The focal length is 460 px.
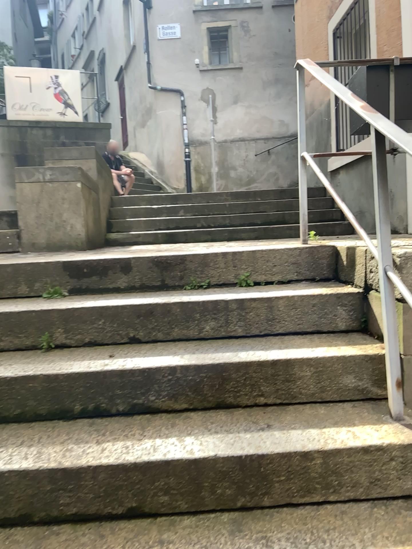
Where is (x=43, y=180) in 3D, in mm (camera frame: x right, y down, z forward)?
(-1286, -701, 3629)

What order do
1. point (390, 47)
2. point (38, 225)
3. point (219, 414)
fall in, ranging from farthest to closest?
point (390, 47), point (38, 225), point (219, 414)

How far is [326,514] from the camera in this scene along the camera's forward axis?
4.10ft

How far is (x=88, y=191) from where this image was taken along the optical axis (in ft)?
12.1

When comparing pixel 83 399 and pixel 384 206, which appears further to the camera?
pixel 83 399

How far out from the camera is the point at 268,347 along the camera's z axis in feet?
5.63

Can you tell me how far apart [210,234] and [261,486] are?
3.66 meters

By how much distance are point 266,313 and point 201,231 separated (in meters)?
3.04

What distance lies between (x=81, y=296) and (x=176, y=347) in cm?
56

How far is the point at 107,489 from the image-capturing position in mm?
1282

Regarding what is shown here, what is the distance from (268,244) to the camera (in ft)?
7.44

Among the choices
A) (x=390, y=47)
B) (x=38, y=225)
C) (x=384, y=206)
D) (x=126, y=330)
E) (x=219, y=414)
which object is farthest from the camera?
(x=390, y=47)

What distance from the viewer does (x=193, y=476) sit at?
1.28 meters

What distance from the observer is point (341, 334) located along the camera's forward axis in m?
1.84

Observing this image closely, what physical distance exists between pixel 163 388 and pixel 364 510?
0.71 meters

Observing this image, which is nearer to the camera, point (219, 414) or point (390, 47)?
point (219, 414)

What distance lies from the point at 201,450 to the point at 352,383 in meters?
0.61

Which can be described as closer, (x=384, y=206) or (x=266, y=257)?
(x=384, y=206)

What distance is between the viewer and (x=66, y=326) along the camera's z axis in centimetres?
187

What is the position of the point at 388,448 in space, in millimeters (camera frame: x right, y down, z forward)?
(523, 513, 1306)

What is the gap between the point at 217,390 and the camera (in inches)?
62.3

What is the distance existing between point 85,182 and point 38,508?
2.87 metres

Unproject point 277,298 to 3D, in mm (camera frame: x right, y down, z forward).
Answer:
(297, 123, 1894)
